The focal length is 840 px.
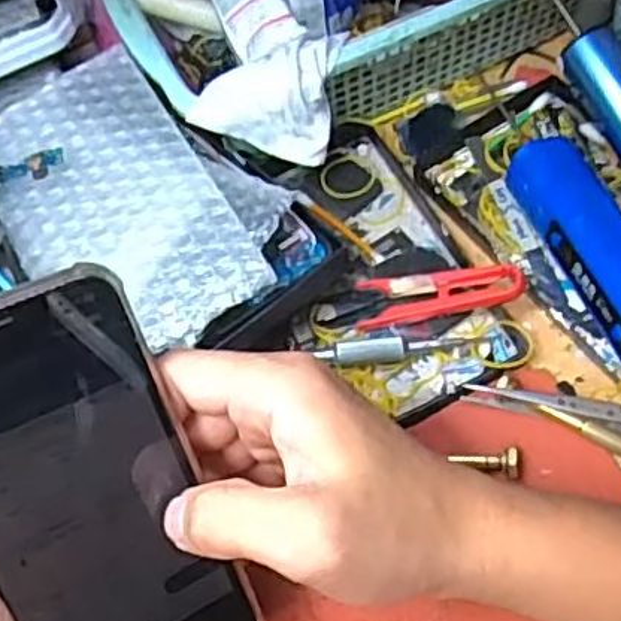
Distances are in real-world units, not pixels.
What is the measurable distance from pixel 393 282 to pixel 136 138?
0.459ft

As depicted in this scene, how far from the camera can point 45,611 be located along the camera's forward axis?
0.901ft

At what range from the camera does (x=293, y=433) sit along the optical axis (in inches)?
10.60

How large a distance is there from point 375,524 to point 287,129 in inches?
8.88

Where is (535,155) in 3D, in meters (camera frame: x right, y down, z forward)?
(0.110, -0.076, 0.403)

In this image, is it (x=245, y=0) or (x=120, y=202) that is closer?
(x=120, y=202)

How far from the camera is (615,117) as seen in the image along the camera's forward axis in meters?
0.389

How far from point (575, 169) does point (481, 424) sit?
134 mm

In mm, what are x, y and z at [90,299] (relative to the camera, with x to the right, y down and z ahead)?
(-70, -3, 275)

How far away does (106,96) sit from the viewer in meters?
0.425

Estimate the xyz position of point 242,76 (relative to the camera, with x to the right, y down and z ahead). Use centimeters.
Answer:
(-3.1, -11.0, 40.6)

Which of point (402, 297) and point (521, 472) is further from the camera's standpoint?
point (402, 297)

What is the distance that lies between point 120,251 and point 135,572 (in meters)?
0.152

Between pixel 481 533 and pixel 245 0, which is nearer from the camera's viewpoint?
pixel 481 533

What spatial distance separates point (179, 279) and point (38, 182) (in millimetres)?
91

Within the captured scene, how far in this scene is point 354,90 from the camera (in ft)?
1.456

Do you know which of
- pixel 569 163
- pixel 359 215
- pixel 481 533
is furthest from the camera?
pixel 359 215

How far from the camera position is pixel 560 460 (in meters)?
0.357

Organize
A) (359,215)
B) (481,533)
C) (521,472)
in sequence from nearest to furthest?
(481,533), (521,472), (359,215)

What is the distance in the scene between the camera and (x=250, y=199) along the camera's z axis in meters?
0.389

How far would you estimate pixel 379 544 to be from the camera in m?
0.250

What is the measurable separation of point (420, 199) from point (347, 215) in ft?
0.131

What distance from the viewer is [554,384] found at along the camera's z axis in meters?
0.379
